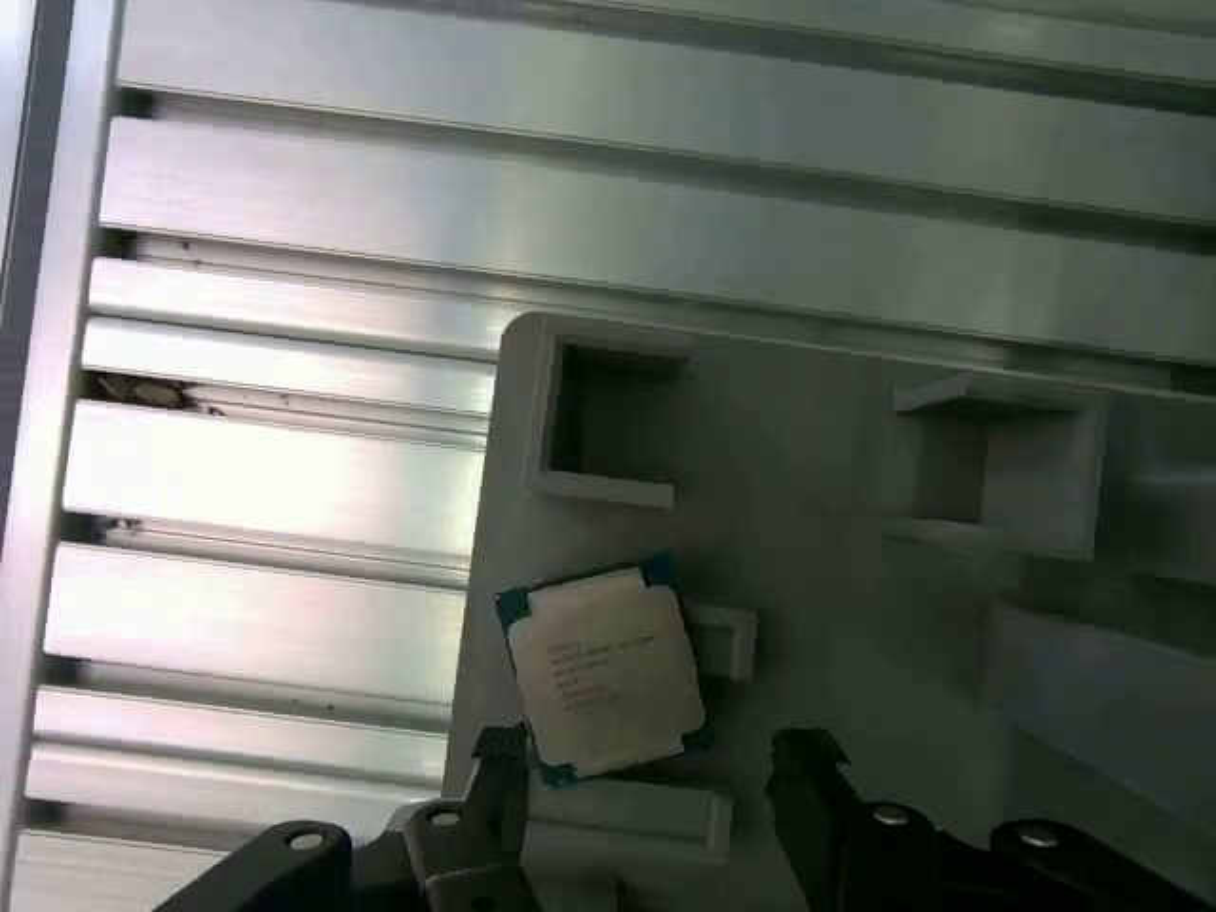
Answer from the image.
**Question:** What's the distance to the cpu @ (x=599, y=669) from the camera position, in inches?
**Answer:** Approx. 7.3 in.

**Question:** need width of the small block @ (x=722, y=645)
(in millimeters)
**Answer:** Approx. 15 mm.

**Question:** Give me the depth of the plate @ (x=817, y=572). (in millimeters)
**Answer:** Approx. 201 mm.

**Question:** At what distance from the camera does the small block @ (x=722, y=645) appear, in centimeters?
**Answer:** Approx. 18.9 cm.

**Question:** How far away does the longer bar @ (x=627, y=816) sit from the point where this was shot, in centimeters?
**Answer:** Approx. 19.0 cm.

